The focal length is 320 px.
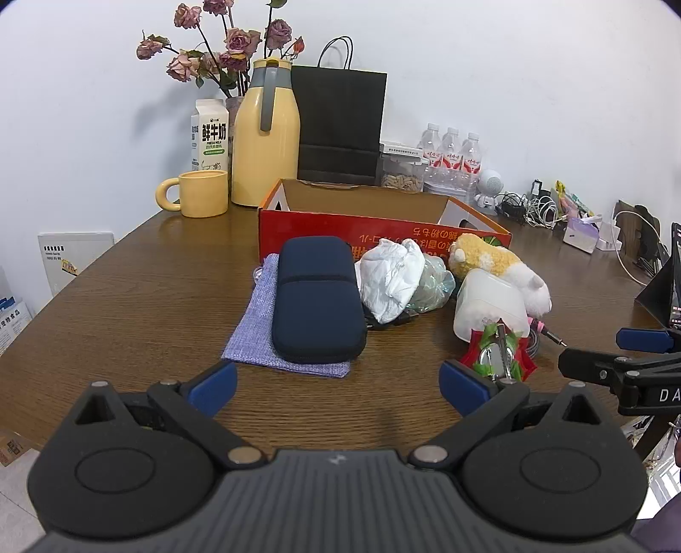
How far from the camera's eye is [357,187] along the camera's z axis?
561 mm

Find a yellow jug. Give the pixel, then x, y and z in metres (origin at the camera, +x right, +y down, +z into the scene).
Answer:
(266, 136), at (-0.137, -0.283, 0.552)

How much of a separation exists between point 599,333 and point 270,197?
18.93 inches

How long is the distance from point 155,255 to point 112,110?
0.73 meters

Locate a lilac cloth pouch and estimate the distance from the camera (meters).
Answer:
(251, 332), 0.257 meters

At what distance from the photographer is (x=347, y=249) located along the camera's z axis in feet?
1.03

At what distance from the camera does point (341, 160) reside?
722mm

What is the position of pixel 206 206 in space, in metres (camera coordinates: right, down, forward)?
(-0.241, -0.142, 0.535)

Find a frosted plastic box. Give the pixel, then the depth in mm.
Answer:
(489, 306), 237 mm

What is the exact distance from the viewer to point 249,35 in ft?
1.62

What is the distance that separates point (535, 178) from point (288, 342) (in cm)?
102.7

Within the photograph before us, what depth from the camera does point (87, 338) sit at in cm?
22.0

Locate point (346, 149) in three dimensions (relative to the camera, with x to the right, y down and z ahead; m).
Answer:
(0.019, -0.321, 0.710)

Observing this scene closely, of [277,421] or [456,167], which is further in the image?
[456,167]

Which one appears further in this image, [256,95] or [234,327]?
[256,95]

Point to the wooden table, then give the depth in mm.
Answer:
[127,297], 286 mm

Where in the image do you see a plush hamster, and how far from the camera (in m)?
(498,265), 0.333 m

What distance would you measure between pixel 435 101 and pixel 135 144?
889 mm

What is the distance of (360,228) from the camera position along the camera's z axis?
36.1cm

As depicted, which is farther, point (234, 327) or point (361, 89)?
point (361, 89)

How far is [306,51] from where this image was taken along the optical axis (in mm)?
678

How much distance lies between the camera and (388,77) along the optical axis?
28.54 inches

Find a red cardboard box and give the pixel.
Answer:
(340, 232)
